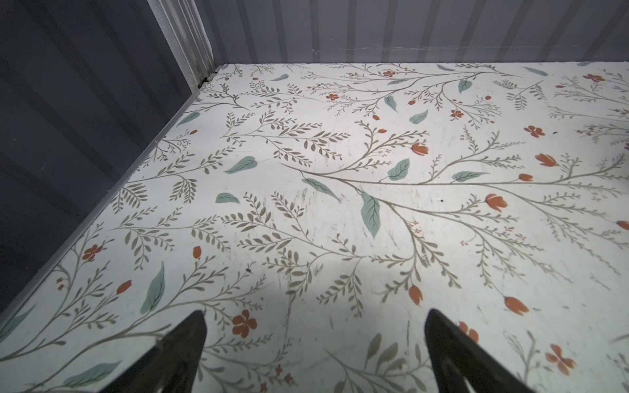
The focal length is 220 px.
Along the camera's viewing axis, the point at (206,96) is 30.1 centimetres out.
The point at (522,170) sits 19.0 centimetres from the camera.
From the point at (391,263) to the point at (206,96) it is 30.4 centimetres.
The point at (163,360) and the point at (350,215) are 13.5 centimetres apart.
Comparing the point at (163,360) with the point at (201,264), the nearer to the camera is the point at (163,360).
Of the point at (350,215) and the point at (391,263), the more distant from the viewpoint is the point at (350,215).
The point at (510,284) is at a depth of 13.8 centimetres.
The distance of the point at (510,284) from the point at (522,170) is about 10.5 centimetres.
